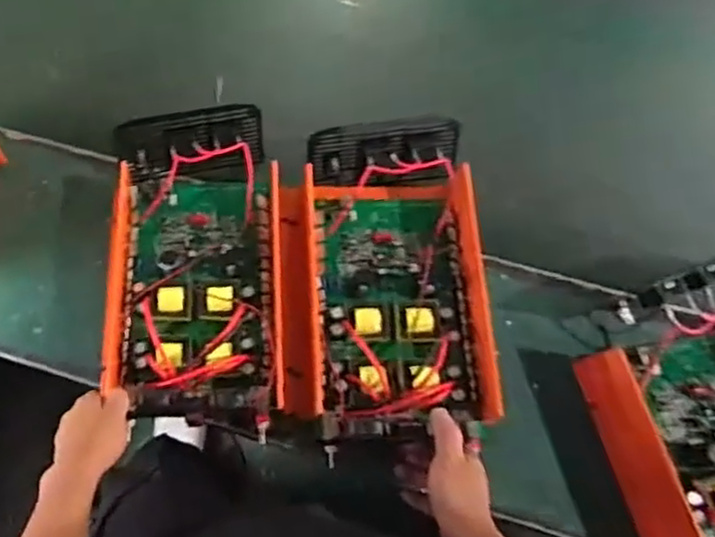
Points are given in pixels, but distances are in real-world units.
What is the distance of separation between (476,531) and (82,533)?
13.08 inches

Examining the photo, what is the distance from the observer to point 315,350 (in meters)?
0.769

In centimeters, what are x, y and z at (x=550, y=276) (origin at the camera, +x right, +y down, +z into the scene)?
(22.0, 0.7, 89.8)

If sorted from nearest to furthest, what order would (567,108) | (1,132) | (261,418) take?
(261,418) → (1,132) → (567,108)

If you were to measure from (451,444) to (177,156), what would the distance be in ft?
1.426

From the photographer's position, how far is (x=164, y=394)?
717 mm

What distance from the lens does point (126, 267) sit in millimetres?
790

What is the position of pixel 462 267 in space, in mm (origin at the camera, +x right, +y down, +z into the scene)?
(114, -3, 846)

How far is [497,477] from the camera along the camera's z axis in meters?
0.835

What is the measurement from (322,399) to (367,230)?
0.729ft

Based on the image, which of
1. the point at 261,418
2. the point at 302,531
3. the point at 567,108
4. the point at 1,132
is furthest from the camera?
the point at 567,108

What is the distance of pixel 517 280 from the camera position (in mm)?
886

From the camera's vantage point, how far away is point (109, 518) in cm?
70.6

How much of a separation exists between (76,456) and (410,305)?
15.57 inches

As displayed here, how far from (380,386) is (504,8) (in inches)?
44.95

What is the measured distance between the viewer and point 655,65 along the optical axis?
5.376 ft

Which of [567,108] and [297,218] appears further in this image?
[567,108]

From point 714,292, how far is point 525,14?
0.939 meters

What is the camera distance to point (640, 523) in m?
0.791

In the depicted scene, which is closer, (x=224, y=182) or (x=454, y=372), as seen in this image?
(x=454, y=372)

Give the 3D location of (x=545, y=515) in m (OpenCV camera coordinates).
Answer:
(0.185, 0.257, 0.803)

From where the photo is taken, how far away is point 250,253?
0.820 m

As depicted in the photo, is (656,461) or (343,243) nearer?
(656,461)
